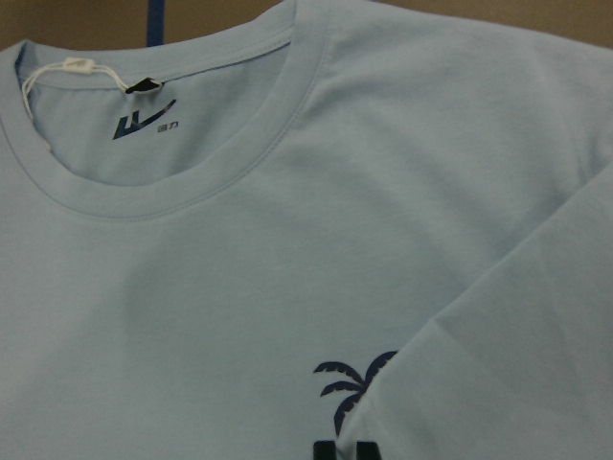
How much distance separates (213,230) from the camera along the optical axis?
0.210 m

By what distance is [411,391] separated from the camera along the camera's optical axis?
17.7 cm

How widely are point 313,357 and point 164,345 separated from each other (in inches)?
2.70

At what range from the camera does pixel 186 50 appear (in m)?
0.237

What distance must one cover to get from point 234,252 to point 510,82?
148mm

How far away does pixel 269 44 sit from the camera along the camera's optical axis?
0.229 meters

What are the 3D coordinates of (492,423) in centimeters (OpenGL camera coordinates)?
(7.1, -7.4, -16.9)

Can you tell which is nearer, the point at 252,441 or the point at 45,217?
the point at 252,441

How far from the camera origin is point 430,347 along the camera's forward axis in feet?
0.590

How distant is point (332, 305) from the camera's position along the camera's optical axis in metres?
0.191

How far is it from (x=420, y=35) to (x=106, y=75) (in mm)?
167

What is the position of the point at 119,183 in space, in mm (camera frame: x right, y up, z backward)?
(-96, 23, -225)

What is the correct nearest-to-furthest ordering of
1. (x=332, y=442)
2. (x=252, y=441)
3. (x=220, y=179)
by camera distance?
(x=332, y=442), (x=252, y=441), (x=220, y=179)

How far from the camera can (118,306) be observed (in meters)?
0.209

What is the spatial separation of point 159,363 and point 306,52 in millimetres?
165

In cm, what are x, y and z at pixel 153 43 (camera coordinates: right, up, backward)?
(-8.4, 10.1, -24.2)

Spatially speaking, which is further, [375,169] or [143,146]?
[143,146]

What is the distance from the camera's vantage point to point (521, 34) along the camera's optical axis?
0.676 feet

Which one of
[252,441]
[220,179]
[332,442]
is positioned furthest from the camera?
[220,179]

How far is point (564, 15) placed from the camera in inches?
8.06

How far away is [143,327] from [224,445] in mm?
64

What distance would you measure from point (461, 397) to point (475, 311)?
0.111 feet

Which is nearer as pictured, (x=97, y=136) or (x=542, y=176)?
(x=542, y=176)
